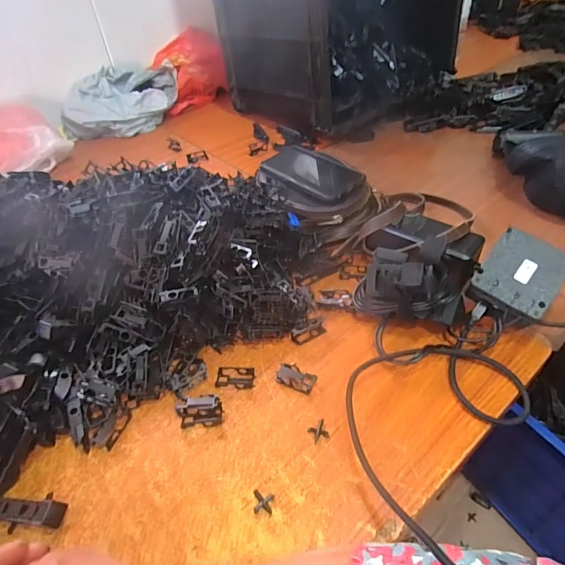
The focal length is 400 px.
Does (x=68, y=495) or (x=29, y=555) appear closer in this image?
(x=29, y=555)

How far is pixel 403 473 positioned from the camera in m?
0.336

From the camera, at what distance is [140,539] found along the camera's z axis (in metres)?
0.316

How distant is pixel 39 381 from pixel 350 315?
12.95 inches

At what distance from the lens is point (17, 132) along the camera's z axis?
0.791 metres

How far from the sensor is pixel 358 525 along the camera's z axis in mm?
311

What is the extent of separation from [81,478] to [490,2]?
176.5 centimetres

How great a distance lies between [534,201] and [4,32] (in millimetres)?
1017

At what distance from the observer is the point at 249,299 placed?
0.440 m

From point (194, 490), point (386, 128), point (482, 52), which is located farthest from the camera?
point (482, 52)

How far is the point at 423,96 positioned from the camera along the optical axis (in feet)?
2.974

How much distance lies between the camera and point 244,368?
0.417 m

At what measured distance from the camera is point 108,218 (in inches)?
17.87

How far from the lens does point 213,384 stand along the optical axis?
0.412m

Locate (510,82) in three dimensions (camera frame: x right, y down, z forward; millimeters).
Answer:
(498, -436, 883)

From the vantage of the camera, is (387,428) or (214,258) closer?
(387,428)

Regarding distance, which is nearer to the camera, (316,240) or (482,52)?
(316,240)

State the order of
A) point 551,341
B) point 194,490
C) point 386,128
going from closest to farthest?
1. point 194,490
2. point 551,341
3. point 386,128

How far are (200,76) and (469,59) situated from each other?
0.820m

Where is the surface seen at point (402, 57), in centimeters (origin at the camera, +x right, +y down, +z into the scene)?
(26.9, -50.4, 90.6)

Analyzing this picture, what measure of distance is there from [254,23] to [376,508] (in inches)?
32.64

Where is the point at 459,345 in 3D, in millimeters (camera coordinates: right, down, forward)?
(182, 65, 415)

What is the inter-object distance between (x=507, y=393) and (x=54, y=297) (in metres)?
0.480
